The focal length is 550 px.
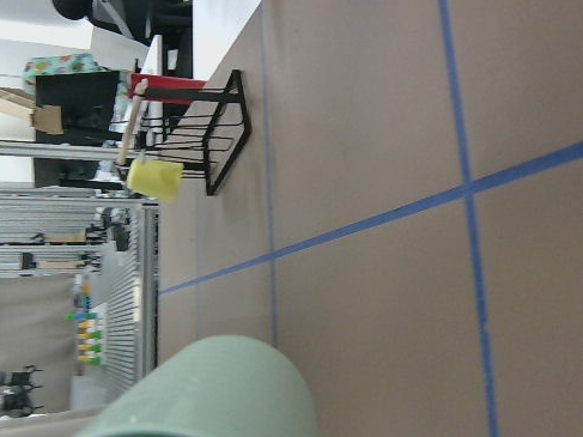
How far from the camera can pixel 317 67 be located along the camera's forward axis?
2.192ft

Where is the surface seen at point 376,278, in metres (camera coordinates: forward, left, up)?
(0.551, -0.084, -0.059)

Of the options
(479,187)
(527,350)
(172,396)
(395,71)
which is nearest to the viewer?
(172,396)

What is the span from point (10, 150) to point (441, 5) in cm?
129.2

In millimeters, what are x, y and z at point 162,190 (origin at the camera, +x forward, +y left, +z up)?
(975, 230, 49)

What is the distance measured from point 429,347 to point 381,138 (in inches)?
7.96

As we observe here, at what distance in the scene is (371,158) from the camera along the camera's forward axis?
0.560 metres

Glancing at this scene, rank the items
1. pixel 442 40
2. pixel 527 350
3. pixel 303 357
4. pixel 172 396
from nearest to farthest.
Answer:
pixel 172 396 < pixel 527 350 < pixel 442 40 < pixel 303 357

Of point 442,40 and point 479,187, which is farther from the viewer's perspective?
point 442,40

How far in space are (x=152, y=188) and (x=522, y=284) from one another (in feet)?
2.349

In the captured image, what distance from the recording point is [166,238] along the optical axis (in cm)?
144.6

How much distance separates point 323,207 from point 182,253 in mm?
696

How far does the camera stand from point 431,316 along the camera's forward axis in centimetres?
47.5

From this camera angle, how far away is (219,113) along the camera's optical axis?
1.016 meters

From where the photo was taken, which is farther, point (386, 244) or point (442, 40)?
point (386, 244)

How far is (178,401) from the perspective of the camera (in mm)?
129

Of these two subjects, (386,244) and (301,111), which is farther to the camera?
(301,111)

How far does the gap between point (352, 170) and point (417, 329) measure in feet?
0.611

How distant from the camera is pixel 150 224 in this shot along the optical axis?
7.106 feet

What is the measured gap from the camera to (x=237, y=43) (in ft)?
3.096

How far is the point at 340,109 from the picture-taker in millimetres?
616

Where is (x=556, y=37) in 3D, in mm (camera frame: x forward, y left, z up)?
(360, -172, 118)

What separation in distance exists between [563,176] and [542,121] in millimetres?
41
